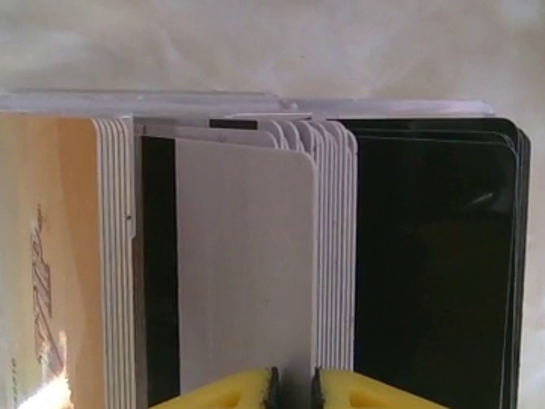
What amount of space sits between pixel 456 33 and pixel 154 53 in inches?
3.61

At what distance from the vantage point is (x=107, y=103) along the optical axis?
0.484 feet

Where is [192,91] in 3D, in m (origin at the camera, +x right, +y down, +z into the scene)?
(-0.021, -0.030, 0.154)

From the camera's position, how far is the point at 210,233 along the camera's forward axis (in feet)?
0.290

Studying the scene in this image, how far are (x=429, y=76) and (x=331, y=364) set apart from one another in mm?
119

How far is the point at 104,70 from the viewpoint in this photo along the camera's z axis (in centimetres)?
14.6

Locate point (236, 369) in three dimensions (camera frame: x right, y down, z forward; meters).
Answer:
(-0.005, 0.024, 0.089)

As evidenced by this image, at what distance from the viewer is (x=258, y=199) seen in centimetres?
8.1

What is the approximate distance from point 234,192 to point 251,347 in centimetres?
2.3

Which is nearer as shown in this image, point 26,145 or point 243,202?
point 243,202

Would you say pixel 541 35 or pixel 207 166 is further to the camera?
pixel 541 35

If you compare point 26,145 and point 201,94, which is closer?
point 26,145

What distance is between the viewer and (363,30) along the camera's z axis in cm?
16.7

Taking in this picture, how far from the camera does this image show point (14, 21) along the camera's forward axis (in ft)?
0.453

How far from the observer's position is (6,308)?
144 millimetres

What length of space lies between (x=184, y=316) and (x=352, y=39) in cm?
10.2

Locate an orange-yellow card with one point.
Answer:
[38,273]

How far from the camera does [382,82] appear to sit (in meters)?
0.172
